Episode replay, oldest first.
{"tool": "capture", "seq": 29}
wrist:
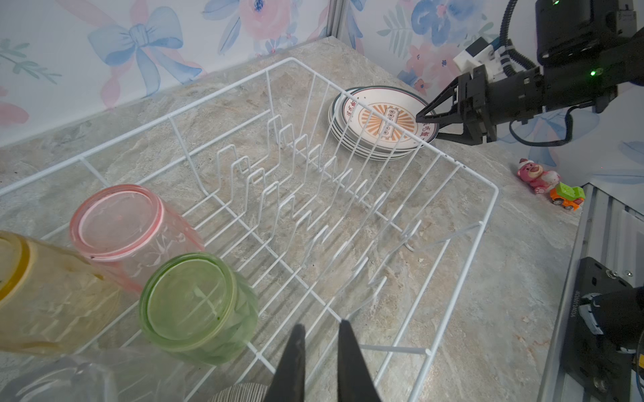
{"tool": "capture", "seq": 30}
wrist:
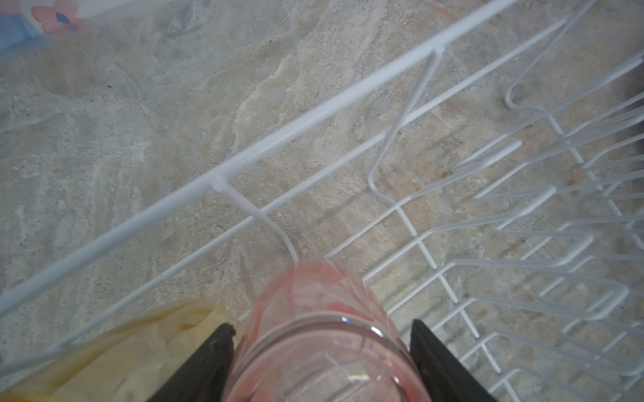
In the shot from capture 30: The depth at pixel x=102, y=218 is 174 millimeters.
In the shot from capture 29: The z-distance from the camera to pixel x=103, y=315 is 241 millimeters.
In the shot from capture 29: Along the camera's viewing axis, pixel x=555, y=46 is 265 millimeters out.
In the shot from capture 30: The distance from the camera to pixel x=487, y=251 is 186 millimeters.
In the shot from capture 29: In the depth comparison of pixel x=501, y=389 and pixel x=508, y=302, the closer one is pixel x=501, y=389.
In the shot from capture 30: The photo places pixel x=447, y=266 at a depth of 183 millimeters.
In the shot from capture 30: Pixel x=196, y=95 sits 189 millimeters from the camera.
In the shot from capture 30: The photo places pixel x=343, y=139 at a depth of 191 millimeters.
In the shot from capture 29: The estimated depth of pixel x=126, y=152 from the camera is 350 millimeters.
